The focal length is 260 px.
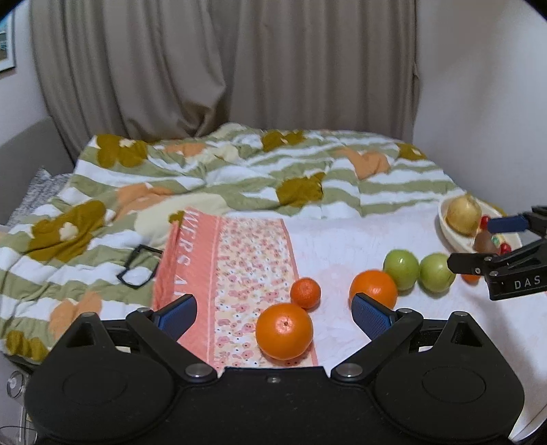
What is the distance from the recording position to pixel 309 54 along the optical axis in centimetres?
108.9

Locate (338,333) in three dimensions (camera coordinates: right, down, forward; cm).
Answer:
(7.3, 10.7, 26.9)

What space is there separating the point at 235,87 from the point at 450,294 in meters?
1.314

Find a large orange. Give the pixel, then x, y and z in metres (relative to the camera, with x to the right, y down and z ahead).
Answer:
(284, 330), at (0.010, 0.086, 0.229)

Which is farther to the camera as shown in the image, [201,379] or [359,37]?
[359,37]

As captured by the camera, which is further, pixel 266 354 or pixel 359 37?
pixel 359 37

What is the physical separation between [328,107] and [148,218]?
3.815ft

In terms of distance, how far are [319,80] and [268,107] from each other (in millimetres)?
331

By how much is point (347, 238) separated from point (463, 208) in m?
0.225

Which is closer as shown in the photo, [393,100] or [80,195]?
[80,195]

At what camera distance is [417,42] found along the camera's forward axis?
0.947m

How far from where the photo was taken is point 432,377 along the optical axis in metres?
0.051

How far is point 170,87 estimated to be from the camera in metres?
1.046

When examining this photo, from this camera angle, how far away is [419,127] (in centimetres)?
121.1

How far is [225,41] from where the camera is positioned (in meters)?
0.983

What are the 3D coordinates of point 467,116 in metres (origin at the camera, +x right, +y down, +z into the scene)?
(0.897, -0.566, 0.824)

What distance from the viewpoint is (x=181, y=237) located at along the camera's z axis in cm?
38.1

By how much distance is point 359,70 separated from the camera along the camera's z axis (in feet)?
3.776
